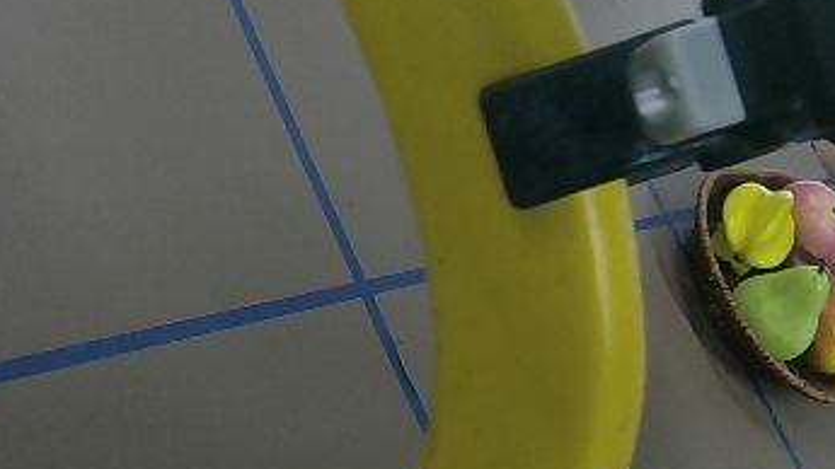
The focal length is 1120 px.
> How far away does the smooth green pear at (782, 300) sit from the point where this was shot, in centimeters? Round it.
93 cm or so.
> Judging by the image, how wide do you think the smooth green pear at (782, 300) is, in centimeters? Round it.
6 cm, roughly.
